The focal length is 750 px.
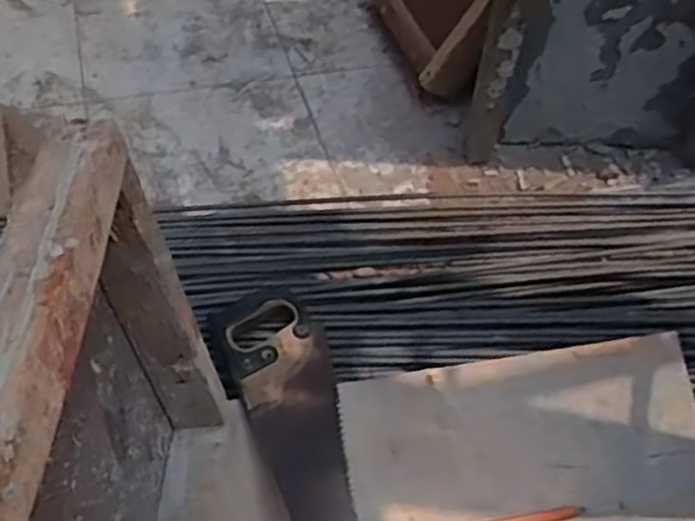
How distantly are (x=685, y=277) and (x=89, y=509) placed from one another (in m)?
0.856

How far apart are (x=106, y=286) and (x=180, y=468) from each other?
0.671 ft

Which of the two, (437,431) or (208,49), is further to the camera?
(208,49)

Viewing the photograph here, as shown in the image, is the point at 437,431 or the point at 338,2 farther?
the point at 338,2

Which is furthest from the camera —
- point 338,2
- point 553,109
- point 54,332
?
point 338,2

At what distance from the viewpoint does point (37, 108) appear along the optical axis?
1293 mm

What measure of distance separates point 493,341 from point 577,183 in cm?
45.7

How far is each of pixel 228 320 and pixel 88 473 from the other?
380 millimetres

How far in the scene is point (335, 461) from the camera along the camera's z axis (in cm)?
78.9

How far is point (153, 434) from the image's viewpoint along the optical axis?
2.231 ft

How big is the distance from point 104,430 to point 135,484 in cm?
7.9

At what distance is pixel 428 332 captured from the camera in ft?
3.234

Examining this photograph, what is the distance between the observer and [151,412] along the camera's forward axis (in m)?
0.679

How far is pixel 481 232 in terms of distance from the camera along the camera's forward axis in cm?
122.0

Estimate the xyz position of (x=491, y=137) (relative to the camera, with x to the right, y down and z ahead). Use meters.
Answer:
(0.223, -0.199, 1.271)

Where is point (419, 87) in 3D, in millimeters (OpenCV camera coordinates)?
(121, -314, 1401)

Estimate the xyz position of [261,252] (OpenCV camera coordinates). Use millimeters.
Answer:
(-131, -12, 1100)

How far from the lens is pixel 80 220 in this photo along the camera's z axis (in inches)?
17.75

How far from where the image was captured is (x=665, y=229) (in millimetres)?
1199

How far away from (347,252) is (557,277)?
0.289 meters

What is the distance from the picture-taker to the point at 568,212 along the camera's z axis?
122.5 centimetres

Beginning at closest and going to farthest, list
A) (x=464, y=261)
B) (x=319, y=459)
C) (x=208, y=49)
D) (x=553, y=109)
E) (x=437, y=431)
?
(x=319, y=459)
(x=437, y=431)
(x=464, y=261)
(x=553, y=109)
(x=208, y=49)
